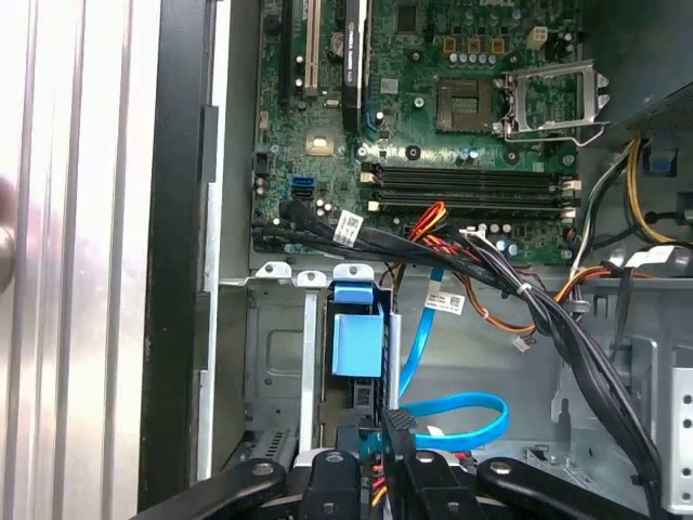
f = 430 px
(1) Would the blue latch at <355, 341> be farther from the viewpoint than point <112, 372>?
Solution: no
